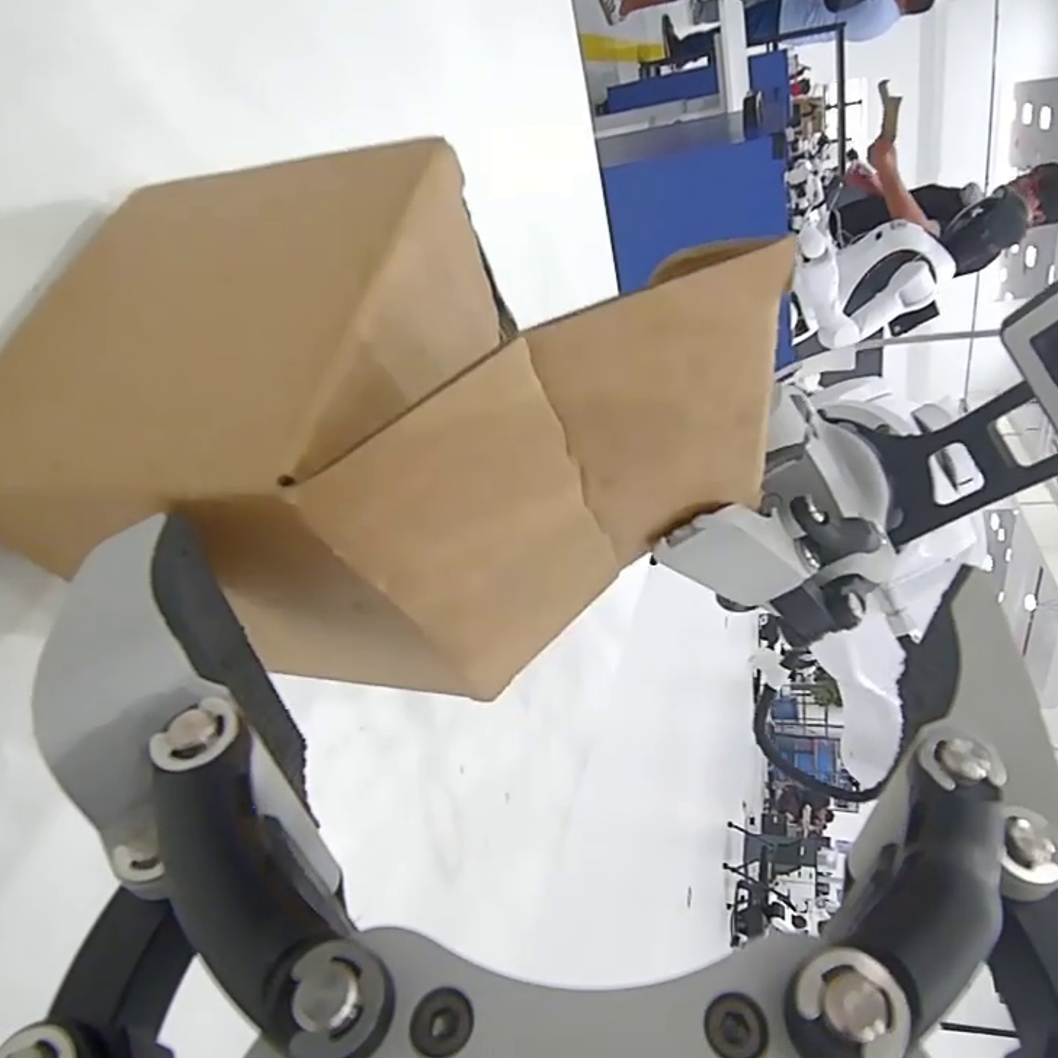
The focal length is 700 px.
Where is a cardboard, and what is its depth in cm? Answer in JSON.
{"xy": [288, 355], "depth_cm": 11.0}
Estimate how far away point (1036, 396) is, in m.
0.20
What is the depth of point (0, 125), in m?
0.13
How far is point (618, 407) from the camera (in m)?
0.14
